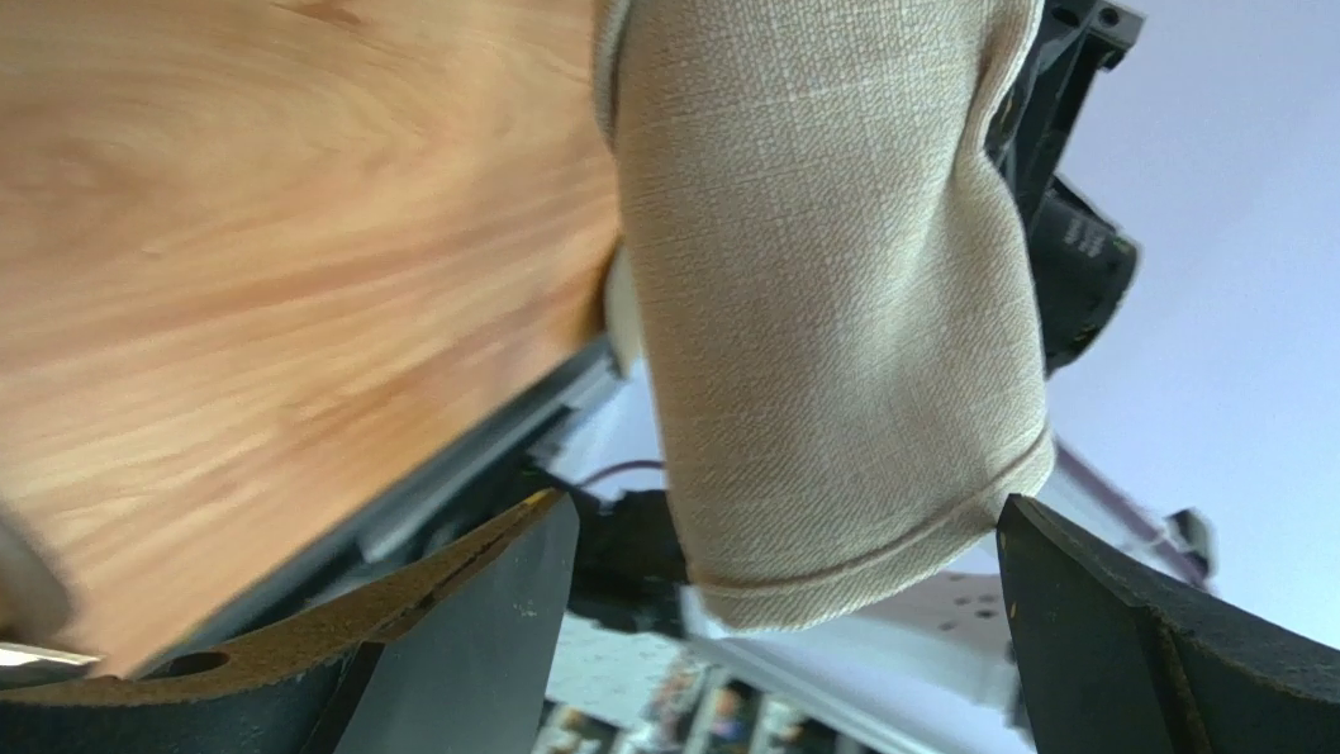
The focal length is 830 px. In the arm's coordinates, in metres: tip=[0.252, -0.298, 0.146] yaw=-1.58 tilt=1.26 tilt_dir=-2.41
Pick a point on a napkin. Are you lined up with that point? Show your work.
Napkin: at (823, 278)
Spot straight below the gripper: (81, 159)
Offset right in the picture ≈ 0.038 m
Offset up in the picture ≈ 0.012 m, after correcting for the viewing angle (in raw pixels, the point is below the landing spot)
Picture right, in the arm's axes = (cos(yaw), sin(yaw)) = (cos(-1.58), sin(-1.58)) = (-0.009, -1.000)
Picture up, in the arm's axes = (-sin(yaw), cos(yaw)) = (1.000, -0.009)
Move = offset right × picture right + offset up × picture up = 0.038 × (-0.009, -1.000) + 0.012 × (1.000, -0.009) = (0.012, -0.038) m
New position = tip + move = (0.252, -0.298) + (0.012, -0.038) = (0.264, -0.336) m
Distance to move = √(0.012² + (-0.038)²) = 0.040 m
Lined up (within 0.02 m)? 0.040 ≥ 0.02, so no
